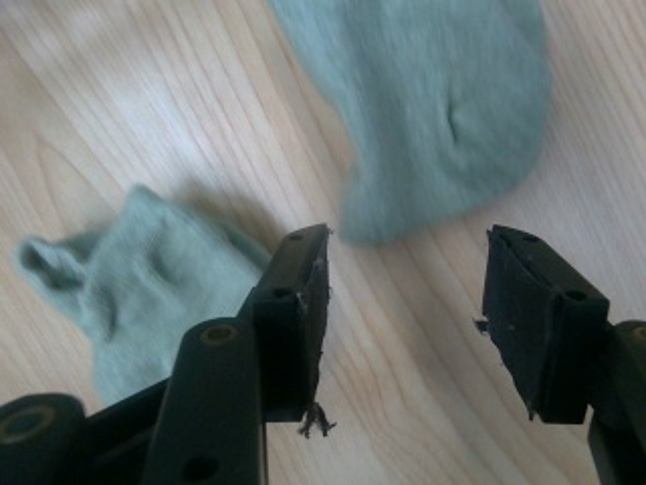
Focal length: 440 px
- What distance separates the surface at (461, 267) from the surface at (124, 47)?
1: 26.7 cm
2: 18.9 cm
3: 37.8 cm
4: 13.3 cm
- 4
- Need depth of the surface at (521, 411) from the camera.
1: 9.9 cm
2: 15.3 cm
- 2
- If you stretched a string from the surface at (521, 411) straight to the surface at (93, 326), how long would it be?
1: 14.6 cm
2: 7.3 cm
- 1
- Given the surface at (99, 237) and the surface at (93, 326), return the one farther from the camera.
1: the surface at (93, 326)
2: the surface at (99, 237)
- 2
